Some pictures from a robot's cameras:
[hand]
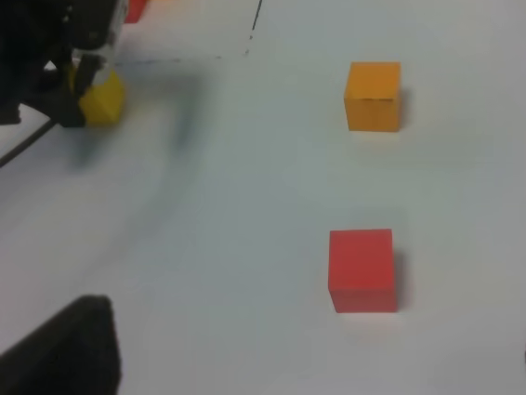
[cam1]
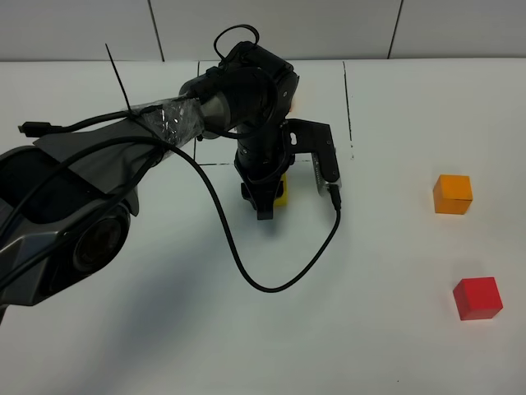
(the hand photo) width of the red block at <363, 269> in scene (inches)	1.6
